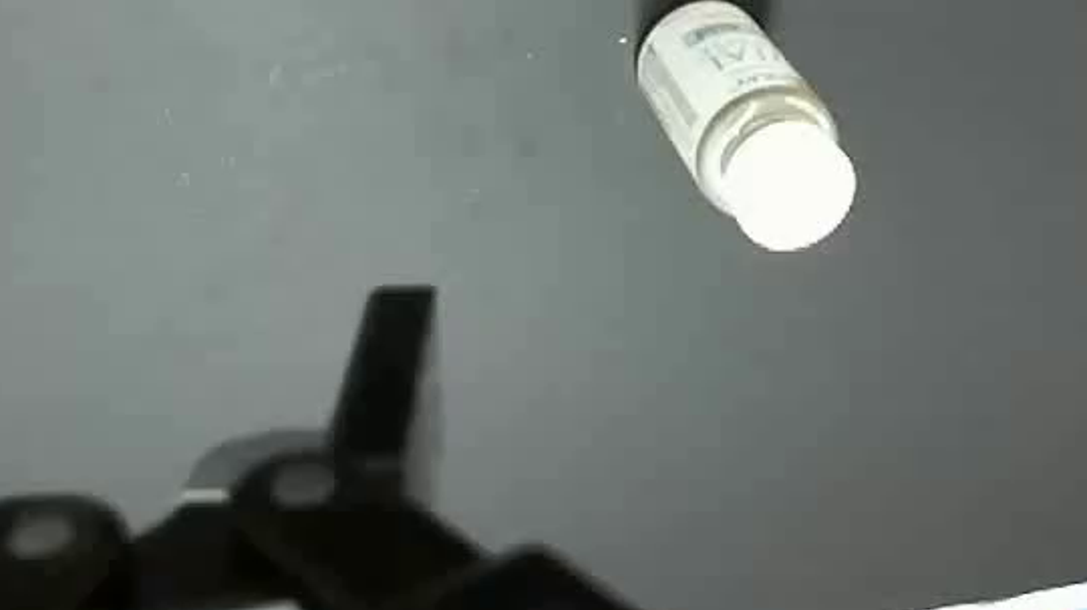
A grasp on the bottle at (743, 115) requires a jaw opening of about 4.8 cm.
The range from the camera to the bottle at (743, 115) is 47.9 cm.
